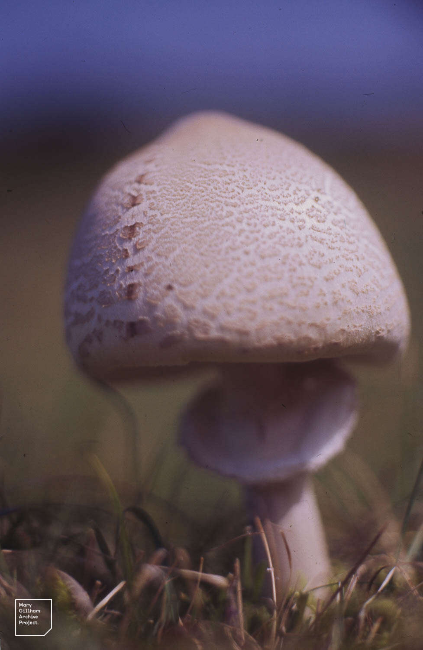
To fit around the mushroom stem at column 296, row 531, the fingers should spread 18 millimetres.
The estimated depth of the mushroom stem at column 296, row 531 from the camera is 154 millimetres.
